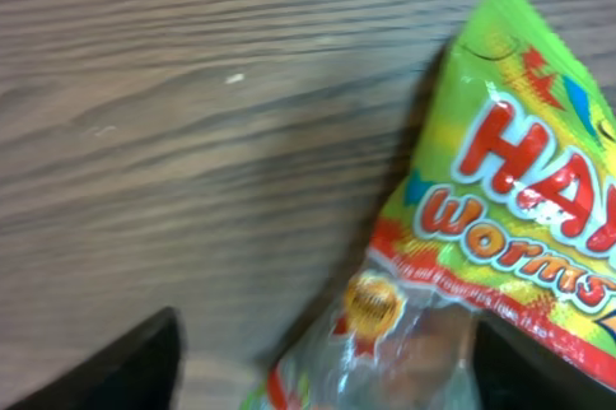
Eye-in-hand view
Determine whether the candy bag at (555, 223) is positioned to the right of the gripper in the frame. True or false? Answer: True.
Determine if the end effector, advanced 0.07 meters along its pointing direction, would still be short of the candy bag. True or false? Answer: False.
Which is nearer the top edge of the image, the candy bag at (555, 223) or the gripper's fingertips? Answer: The candy bag at (555, 223).
